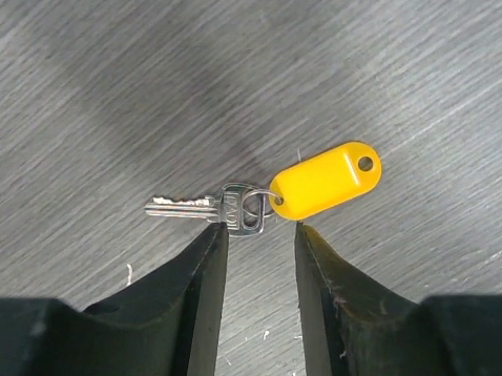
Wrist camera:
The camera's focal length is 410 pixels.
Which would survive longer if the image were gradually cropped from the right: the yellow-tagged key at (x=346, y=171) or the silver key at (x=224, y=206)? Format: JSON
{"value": "the silver key"}

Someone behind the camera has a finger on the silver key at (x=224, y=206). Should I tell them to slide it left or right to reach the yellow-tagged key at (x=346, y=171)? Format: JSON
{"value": "right"}

